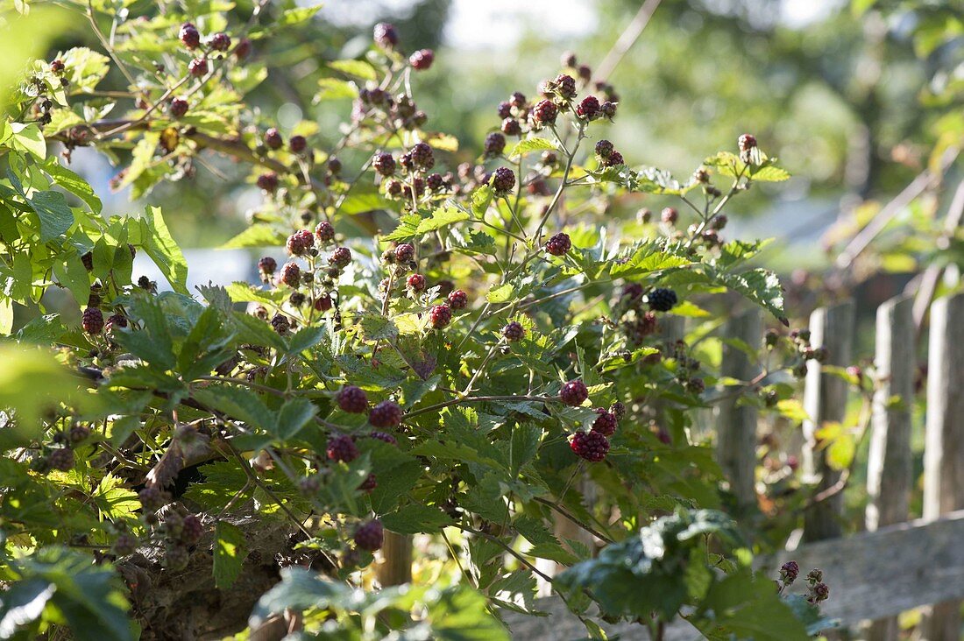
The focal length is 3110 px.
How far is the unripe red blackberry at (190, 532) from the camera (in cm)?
211.2
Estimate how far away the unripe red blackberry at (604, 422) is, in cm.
218.9
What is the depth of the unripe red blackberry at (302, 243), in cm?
226.1
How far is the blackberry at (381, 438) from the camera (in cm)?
212.9
